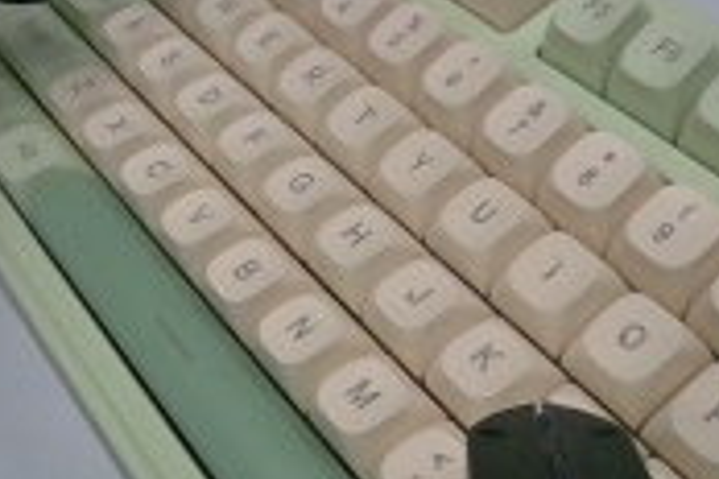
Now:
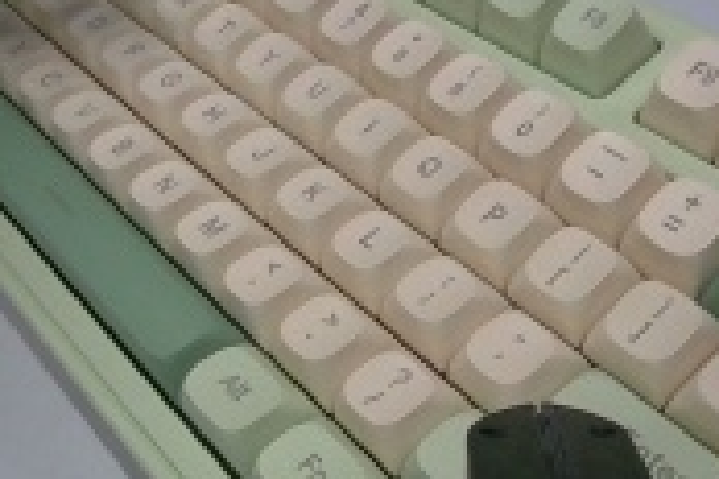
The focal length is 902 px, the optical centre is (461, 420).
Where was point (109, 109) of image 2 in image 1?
[229, 214]
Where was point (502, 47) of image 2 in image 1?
[706, 166]
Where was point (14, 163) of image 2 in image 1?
[119, 276]
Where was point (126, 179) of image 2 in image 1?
[252, 312]
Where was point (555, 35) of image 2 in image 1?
out of view
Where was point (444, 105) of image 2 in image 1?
[648, 252]
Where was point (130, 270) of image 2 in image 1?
[263, 441]
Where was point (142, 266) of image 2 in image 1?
[278, 436]
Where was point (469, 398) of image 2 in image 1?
out of view
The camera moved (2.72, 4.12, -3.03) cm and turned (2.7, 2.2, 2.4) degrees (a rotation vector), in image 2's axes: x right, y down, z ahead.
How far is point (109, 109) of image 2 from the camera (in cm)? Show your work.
Same point in image 1: (229, 214)
Lens distortion: small
Corrected for the turn = (229, 214) rotated by (-2.7, -2.2, -2.4) degrees = (186, 267)
Parallax in y = 267 - 109 = 158 px
Pixels from centre = 267 - 420 = -153 px
Depth = (focal length · move down - pixels from centre · move ahead) / parallax = (902 · 4.12 - (-153) · (-3.03)) / 158 = (3716.24 - 463.59) / 158 = 3252.65 / 158 = 20.6 cm
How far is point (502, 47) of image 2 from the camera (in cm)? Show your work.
Same point in image 1: (706, 166)
Lens distortion: small
Corrected for the turn = (706, 166) rotated by (-2.7, -2.2, -2.4) degrees = (657, 204)
Parallax in y = 204 - 47 = 157 px
Pixels from centre = 204 - 420 = -216 px
Depth = (focal length · move down - pixels from centre · move ahead) / parallax = (902 · 4.12 - (-216) · (-3.03)) / 157 = (3716.24 - 654.48) / 157 = 3061.76 / 157 = 19.5 cm
